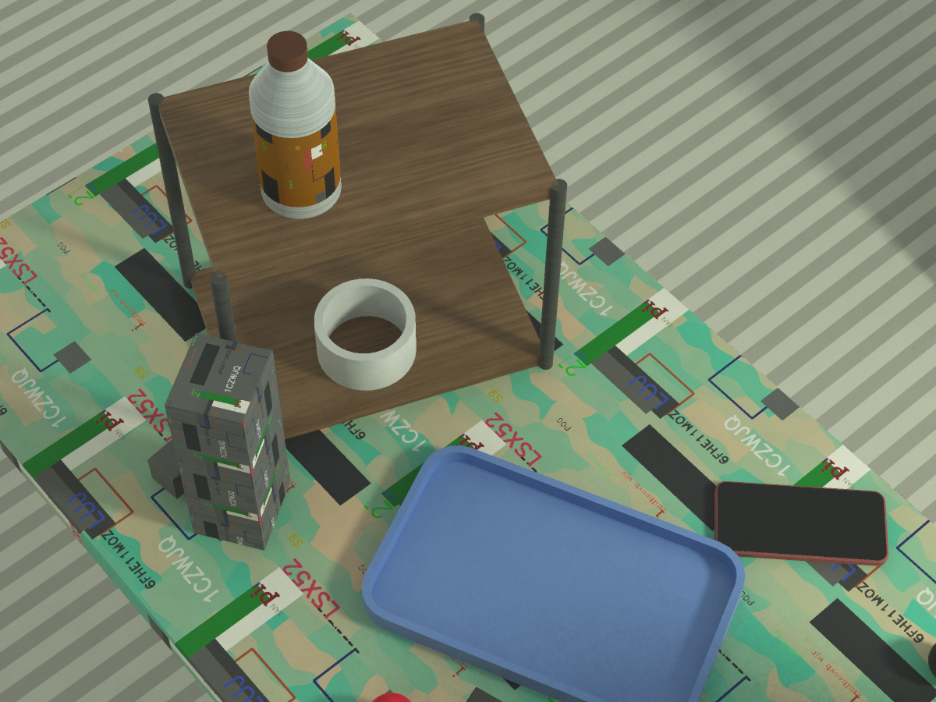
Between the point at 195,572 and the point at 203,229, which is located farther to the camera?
the point at 195,572

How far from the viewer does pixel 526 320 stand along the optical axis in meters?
1.771

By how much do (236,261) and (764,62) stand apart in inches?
65.34

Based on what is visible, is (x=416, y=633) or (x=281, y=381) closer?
(x=416, y=633)

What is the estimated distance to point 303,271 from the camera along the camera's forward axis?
1.801m

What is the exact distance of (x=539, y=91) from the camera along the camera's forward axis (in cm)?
293.6

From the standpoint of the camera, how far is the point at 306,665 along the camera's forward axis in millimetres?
1585

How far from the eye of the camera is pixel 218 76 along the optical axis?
2.948 m

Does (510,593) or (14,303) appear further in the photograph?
(14,303)

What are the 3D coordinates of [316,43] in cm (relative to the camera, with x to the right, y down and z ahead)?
(-16.1, -32.6, 199.3)

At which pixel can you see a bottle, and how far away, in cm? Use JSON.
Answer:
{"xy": [295, 130], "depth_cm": 143.6}

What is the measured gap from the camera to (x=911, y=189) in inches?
111.44

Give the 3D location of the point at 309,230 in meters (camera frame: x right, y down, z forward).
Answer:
(-0.128, -0.097, 1.518)

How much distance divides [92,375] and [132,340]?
52mm

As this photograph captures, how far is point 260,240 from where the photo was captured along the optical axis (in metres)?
1.511

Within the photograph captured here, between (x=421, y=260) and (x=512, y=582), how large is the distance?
350 mm

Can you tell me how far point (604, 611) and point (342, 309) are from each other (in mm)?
377

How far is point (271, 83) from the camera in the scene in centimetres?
142.0
